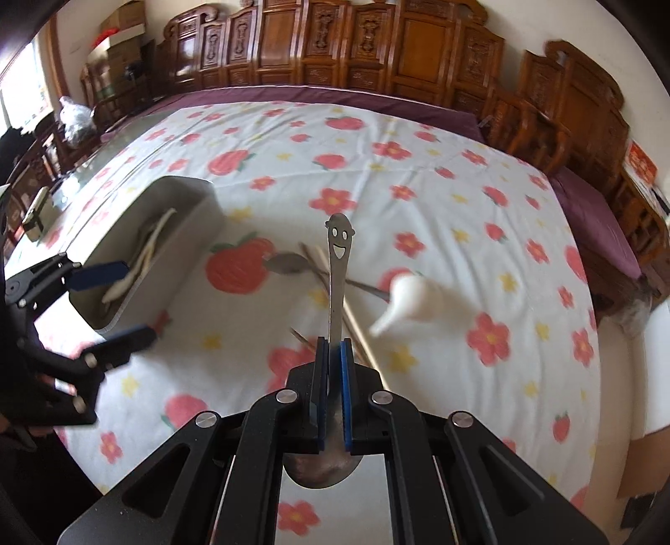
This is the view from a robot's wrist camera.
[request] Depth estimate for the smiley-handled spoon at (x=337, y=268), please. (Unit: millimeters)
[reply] 138 mm
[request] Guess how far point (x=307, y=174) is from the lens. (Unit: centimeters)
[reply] 34.9 cm
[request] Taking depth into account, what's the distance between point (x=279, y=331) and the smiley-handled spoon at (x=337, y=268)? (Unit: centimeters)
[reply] 11.2 cm
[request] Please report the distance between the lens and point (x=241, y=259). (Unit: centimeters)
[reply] 26.6 cm
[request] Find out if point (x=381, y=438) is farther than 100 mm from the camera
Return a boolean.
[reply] false
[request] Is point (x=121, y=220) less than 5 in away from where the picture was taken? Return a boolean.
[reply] false
